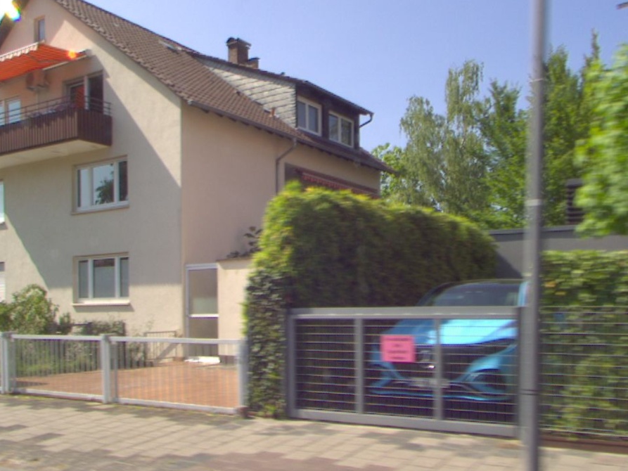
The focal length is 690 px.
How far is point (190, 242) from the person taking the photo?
771 inches

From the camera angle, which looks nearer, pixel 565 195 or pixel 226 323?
pixel 226 323

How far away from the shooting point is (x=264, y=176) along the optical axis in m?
22.7

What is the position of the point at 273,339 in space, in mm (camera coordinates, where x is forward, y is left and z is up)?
(8849, 531, -1297)

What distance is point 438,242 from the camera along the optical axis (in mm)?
12523

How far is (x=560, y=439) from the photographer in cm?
676

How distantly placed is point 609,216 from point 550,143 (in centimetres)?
233

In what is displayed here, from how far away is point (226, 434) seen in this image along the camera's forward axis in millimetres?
7915

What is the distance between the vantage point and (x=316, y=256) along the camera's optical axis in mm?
9078

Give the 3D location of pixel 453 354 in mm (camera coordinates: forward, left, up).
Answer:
(8185, -1676, -1376)

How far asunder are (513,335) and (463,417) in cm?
116

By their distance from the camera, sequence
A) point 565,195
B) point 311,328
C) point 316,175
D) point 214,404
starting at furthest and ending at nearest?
1. point 316,175
2. point 565,195
3. point 214,404
4. point 311,328

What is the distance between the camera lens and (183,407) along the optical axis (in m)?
9.50

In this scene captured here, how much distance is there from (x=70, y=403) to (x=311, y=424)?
4.23 metres

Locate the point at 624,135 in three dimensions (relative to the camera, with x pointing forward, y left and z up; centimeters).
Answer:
(673, -294, 90)

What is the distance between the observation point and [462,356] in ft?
25.2

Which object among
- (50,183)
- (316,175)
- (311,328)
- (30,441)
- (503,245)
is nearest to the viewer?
(30,441)

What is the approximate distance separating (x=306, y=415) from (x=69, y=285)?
607 inches

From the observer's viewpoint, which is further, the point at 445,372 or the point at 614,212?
the point at 445,372

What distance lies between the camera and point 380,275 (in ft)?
34.6

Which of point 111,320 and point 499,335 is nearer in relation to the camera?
point 499,335

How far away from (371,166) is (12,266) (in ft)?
44.9

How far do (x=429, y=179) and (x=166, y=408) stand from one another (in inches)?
1434
